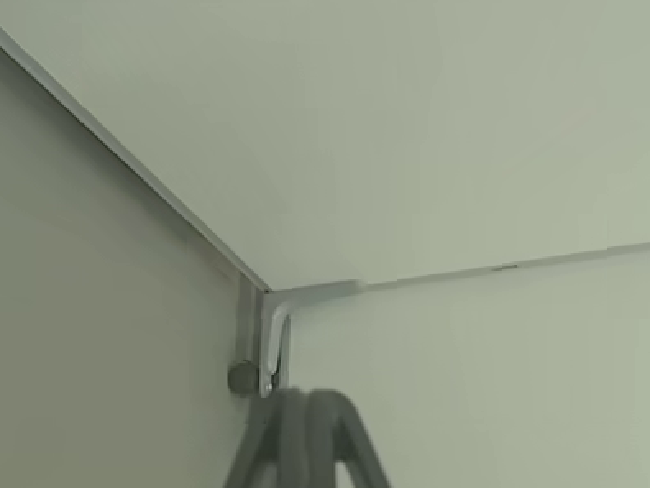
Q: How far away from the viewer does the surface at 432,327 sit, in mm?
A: 1143 mm
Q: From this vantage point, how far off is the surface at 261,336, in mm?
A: 1239 mm
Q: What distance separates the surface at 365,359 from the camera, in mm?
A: 1166 mm
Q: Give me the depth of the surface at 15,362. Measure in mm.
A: 799 mm
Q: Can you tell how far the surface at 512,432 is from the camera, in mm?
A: 1029 mm
